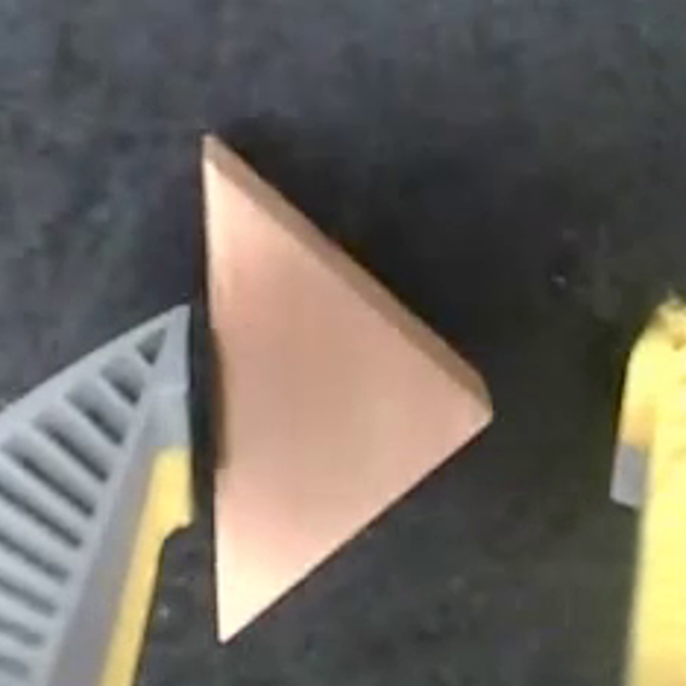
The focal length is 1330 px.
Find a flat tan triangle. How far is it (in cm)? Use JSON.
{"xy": [306, 385], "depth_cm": 11.3}
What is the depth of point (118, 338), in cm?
11.5
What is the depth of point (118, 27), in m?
0.110
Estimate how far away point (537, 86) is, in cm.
11.3
